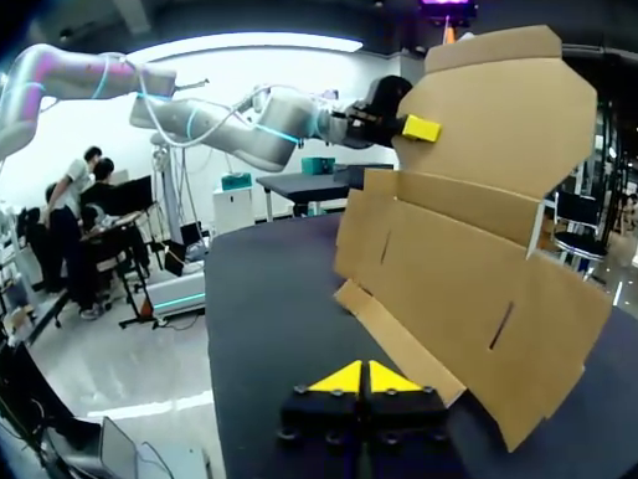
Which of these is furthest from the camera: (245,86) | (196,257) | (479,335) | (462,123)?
(245,86)

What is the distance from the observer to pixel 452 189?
0.226 meters

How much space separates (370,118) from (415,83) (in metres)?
3.767

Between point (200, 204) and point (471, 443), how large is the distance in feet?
10.357

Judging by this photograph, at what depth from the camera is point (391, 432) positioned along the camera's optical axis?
0.186 feet

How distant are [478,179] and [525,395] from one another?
190 millimetres

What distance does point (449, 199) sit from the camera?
23.1 cm

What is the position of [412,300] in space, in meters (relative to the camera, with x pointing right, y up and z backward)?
(0.105, -0.069, -0.273)

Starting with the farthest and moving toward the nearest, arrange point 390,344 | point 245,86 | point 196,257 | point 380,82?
point 245,86 > point 196,257 > point 380,82 > point 390,344

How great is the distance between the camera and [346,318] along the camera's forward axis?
13.79 inches

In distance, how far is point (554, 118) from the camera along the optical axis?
12.3cm

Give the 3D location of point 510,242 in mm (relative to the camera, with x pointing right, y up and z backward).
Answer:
(150, 1, -165)

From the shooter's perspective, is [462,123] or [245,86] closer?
[462,123]

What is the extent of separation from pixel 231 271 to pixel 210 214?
8.760ft

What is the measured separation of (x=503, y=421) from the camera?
0.134 metres

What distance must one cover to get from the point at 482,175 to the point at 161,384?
1557 mm

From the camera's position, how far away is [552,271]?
124 mm

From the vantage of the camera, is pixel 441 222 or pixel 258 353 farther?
pixel 258 353

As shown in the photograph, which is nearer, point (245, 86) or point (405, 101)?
point (405, 101)

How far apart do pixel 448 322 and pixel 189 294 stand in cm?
166.6

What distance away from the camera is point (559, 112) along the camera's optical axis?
0.118m

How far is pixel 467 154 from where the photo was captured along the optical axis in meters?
0.211

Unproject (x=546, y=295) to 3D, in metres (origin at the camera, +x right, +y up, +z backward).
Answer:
(0.157, -0.037, -0.126)
